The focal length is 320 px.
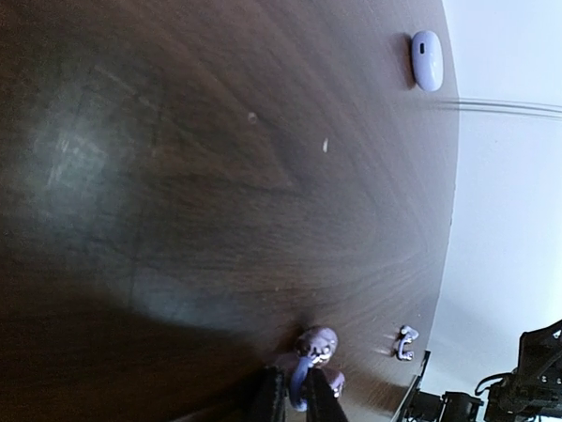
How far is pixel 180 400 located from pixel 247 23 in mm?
89

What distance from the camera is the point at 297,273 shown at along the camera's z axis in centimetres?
9.9

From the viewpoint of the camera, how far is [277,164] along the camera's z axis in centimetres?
8.3

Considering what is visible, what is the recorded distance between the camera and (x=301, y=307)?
10.3cm

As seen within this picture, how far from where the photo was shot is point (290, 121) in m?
0.086

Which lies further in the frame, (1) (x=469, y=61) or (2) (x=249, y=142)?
(1) (x=469, y=61)

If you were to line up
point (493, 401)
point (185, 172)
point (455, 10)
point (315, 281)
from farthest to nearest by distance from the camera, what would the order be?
point (455, 10), point (493, 401), point (315, 281), point (185, 172)

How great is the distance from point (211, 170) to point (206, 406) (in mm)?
58

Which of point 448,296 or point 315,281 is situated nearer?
point 315,281

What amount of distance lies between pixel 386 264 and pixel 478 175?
73.7 cm

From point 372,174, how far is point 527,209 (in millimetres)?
788

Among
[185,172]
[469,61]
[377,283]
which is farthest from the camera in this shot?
[469,61]

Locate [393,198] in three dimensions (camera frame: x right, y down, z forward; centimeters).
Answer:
(6.9, -0.8, 18.7)

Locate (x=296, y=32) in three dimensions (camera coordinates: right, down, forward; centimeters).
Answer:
(0.4, -5.3, 8.3)

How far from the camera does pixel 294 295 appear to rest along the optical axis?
0.323 feet

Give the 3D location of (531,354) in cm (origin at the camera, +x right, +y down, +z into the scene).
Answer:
(30.7, 17.6, 27.5)

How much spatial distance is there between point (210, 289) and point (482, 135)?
3.048 feet

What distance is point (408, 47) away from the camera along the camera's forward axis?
7.85 inches

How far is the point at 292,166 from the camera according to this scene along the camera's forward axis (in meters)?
0.089

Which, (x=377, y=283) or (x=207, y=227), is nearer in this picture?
(x=207, y=227)

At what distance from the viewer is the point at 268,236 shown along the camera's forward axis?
0.084 m

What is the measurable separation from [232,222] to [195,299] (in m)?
0.019

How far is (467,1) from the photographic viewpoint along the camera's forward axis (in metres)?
0.416
